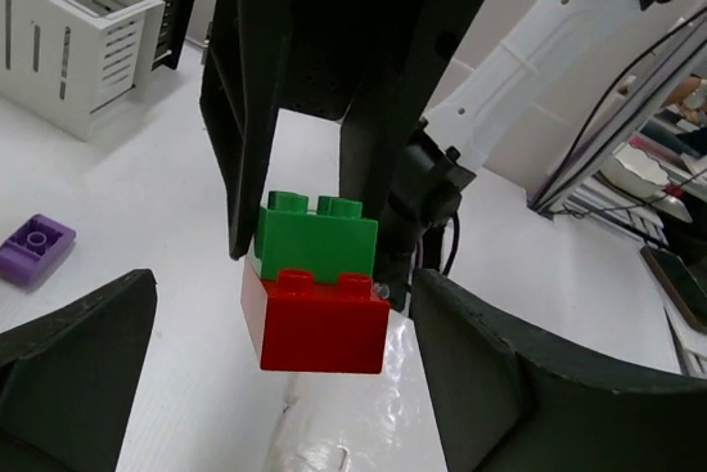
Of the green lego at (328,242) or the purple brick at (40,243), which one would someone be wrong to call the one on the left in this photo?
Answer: The green lego
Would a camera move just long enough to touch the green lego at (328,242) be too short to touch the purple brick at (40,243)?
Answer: Yes
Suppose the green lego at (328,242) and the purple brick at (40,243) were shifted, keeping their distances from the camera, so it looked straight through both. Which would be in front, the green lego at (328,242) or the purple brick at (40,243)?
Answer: The green lego
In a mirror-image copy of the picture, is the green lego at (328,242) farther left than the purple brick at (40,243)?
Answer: Yes
